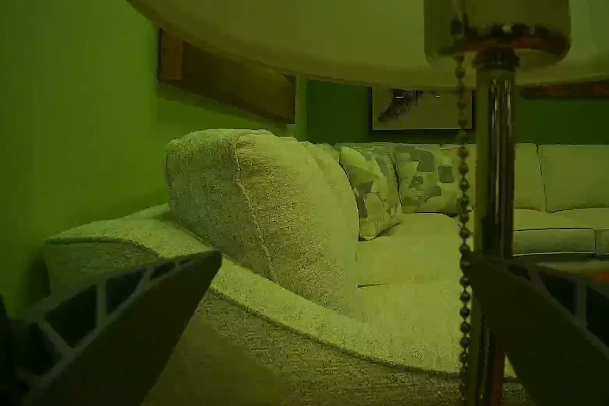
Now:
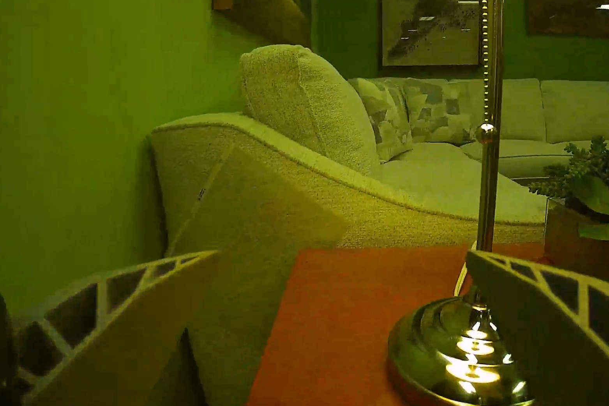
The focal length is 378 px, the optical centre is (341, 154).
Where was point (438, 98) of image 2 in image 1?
[430, 166]
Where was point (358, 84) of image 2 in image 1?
[341, 152]
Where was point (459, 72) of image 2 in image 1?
[453, 136]
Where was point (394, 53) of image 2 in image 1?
[386, 116]
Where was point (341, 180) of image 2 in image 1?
[280, 321]
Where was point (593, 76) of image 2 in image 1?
[593, 139]
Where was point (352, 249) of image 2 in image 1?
out of view
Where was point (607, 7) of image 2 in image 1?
hidden
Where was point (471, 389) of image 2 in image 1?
out of view
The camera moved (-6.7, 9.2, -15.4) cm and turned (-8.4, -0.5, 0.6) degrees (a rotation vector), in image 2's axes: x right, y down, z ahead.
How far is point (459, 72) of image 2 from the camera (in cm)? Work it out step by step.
Match in image 1: (453, 136)
Lens distortion: small
Without the rotation = (453, 136) rotated by (8.4, 0.5, -0.6) degrees = (458, 78)
Parallax in y = 78 - 72 = 6 px, too small to triangulate
Depth ~ 287.6 cm
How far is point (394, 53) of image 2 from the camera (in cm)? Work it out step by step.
Match in image 1: (386, 116)
Lens distortion: small
Without the rotation = (386, 116) rotated by (8.4, 0.5, -0.6) degrees = (390, 58)
Parallax in y = 58 - 53 = 5 px, too small to triangulate
Depth ~ 287.7 cm
